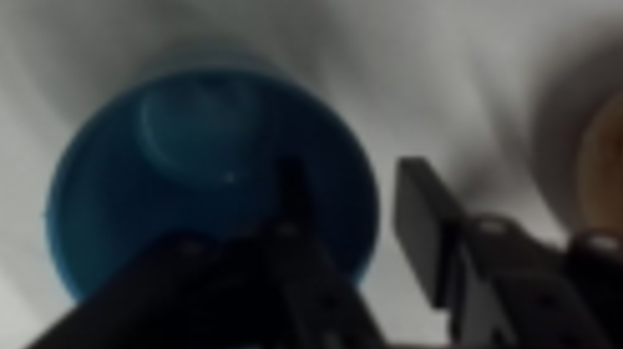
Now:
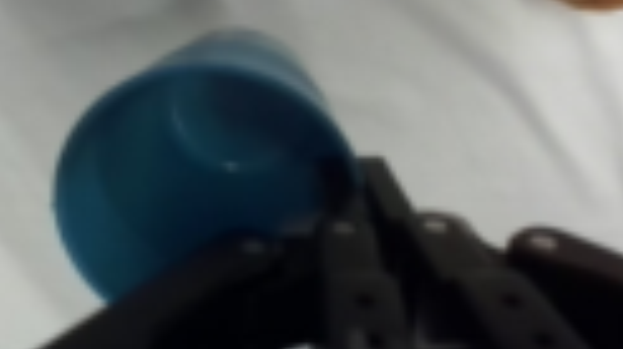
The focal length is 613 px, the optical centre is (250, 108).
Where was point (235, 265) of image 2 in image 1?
on the gripper
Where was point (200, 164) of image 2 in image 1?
moved
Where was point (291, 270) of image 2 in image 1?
on the gripper
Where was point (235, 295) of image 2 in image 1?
on the gripper
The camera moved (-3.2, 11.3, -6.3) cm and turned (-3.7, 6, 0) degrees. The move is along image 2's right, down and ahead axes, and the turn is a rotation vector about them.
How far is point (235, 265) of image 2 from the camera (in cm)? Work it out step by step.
Same point in image 1: it moves with the camera, so can't triangulate
Depth ~ 10.8 cm
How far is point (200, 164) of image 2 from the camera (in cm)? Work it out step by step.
Same point in image 1: it moved, so can't triangulate
Depth ~ 20.9 cm
